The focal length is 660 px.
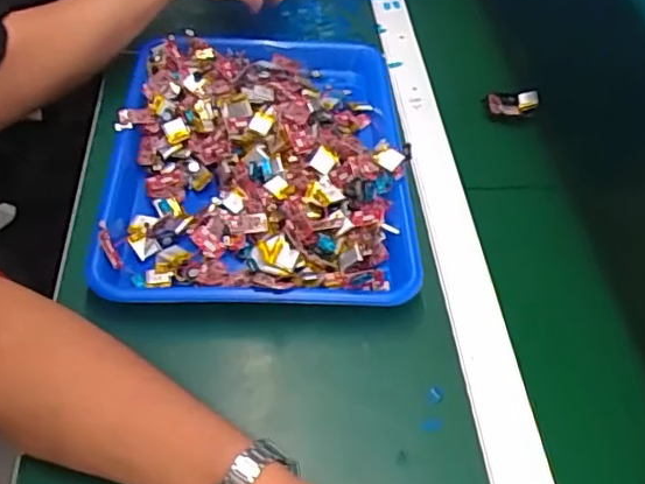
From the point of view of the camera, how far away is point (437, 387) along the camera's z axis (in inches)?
18.19

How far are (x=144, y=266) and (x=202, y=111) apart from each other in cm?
16.1

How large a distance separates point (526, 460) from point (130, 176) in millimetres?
392

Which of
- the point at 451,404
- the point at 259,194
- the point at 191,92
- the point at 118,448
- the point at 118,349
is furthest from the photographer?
the point at 191,92

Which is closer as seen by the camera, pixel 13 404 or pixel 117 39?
pixel 13 404

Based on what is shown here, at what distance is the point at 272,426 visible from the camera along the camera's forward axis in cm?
44.3

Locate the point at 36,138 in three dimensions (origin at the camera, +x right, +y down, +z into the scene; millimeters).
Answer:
(-334, -121, 767)

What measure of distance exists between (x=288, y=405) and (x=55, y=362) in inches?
6.13

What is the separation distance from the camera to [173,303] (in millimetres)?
468

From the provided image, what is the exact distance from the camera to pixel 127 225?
53.4 centimetres

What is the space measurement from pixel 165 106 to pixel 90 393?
0.969 ft

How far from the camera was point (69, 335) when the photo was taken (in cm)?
40.1

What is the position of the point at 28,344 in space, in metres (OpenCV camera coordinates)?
(-0.173, 0.060, 0.387)

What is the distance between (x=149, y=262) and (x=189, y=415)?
16.4 cm

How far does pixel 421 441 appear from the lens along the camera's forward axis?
44.2cm

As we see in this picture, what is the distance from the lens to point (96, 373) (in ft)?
1.253

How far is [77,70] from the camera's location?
62.0 cm

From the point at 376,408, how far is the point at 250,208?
0.609 ft

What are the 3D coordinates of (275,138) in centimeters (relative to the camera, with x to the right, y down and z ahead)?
(-4.0, -9.0, 57.0)

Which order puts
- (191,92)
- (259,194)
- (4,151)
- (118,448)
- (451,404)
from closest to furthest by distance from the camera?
(118,448) → (451,404) → (259,194) → (191,92) → (4,151)

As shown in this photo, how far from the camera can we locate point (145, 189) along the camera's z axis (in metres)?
0.553

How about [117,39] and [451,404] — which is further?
[117,39]

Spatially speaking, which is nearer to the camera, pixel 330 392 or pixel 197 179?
pixel 330 392
